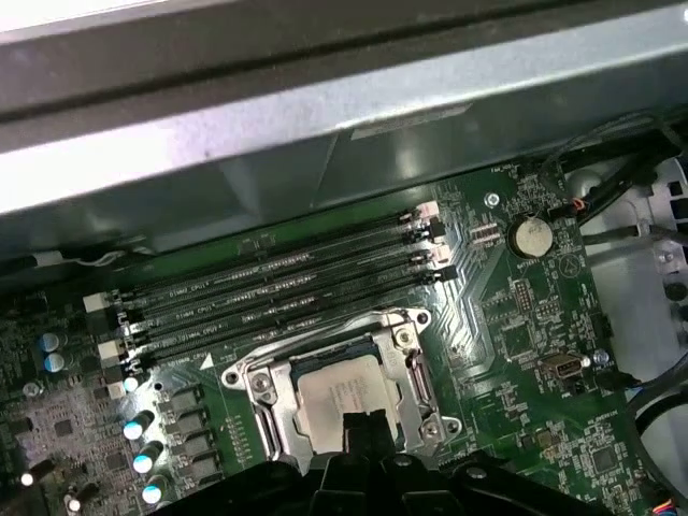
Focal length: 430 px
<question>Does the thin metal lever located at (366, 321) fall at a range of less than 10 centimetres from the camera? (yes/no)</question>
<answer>no</answer>
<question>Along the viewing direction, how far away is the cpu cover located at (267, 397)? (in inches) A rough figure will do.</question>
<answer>8</answer>
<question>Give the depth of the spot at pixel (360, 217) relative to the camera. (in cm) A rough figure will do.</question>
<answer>20</answer>
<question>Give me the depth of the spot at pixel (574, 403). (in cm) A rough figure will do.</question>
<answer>22</answer>
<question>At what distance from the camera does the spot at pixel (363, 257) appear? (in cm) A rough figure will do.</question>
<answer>20</answer>
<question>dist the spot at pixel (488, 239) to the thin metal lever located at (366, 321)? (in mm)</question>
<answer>75</answer>
